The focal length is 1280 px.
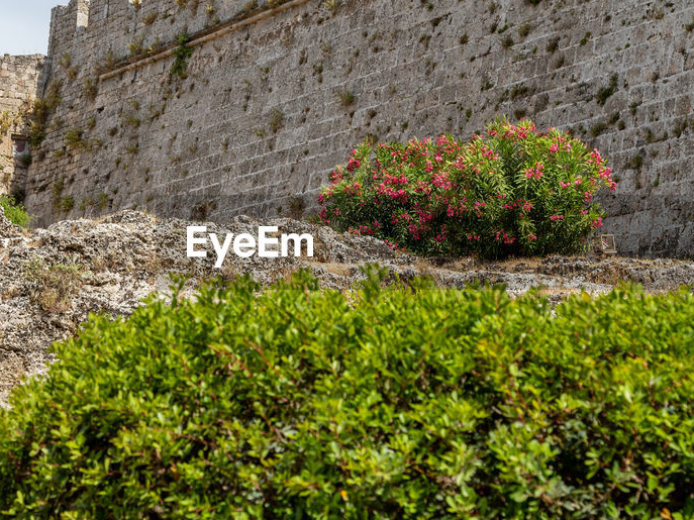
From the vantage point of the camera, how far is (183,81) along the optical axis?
2262cm

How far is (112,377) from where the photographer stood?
390cm

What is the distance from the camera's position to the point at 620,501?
3594mm

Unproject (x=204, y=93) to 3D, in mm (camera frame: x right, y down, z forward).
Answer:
(-2454, -2872, 21982)

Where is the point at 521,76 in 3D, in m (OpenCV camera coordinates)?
(2.14, -2.25, 15.59)

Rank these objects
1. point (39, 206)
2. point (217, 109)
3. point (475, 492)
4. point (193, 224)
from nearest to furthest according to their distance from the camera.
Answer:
1. point (475, 492)
2. point (193, 224)
3. point (217, 109)
4. point (39, 206)

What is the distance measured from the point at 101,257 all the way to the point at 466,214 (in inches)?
143

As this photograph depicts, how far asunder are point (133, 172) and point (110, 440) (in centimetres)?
1967

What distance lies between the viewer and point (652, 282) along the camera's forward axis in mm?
9046

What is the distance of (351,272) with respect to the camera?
33.4 ft

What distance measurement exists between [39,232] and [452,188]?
3920mm

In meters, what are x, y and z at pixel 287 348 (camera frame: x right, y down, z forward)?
(-0.18, 0.27, 3.89)

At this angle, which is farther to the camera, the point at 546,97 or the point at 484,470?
the point at 546,97

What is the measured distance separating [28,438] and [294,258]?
20.9 ft

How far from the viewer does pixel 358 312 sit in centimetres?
407

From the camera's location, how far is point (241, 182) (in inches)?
797

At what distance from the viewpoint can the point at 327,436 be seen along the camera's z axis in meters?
3.54

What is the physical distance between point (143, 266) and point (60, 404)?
6.57m

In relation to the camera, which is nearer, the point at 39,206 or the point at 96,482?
the point at 96,482

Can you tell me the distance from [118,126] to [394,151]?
1150 cm

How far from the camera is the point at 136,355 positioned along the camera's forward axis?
4.03 m

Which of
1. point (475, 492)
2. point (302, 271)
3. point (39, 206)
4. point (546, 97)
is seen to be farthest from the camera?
point (39, 206)

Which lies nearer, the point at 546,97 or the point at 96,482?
the point at 96,482
